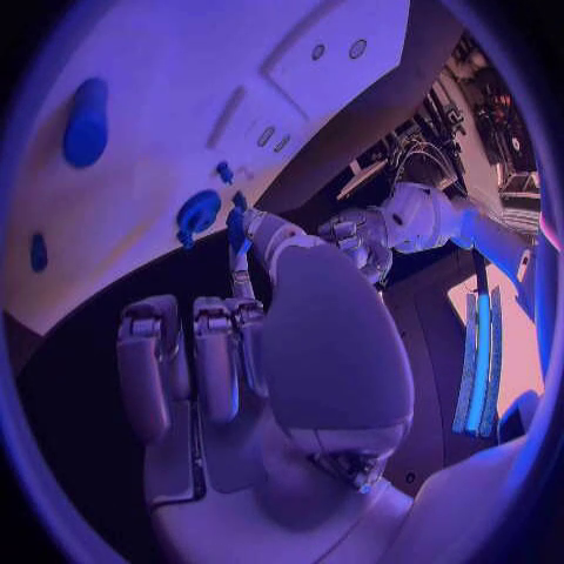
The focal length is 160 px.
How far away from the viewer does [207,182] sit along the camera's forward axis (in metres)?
0.155

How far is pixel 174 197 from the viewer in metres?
0.135

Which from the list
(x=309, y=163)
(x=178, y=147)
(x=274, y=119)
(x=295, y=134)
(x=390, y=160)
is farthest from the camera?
(x=390, y=160)

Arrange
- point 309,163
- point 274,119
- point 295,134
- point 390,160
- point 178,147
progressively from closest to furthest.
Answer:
point 178,147 < point 274,119 < point 295,134 < point 309,163 < point 390,160

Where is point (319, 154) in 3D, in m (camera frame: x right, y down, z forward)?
(0.085, -0.209, 0.279)

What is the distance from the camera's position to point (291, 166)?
0.860ft

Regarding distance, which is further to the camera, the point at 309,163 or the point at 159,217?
the point at 309,163

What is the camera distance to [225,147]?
0.122 meters

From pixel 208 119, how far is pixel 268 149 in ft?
0.321

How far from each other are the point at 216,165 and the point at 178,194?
0.154ft

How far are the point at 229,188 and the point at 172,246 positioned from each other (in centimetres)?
11.2

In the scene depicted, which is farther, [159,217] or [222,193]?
[222,193]

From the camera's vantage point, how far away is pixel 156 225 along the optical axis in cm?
14.4

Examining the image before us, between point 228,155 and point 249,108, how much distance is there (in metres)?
0.052

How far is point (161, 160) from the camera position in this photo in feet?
0.284

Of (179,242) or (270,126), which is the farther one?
(179,242)

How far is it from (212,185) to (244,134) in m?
0.066

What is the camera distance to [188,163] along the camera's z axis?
0.369 feet

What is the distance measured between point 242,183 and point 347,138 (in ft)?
0.826

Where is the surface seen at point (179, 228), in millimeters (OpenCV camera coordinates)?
(-124, -54, 173)

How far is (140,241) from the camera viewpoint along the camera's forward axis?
5.48 inches

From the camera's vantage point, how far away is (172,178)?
11.1 centimetres

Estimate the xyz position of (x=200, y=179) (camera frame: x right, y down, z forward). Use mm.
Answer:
(-81, -86, 141)
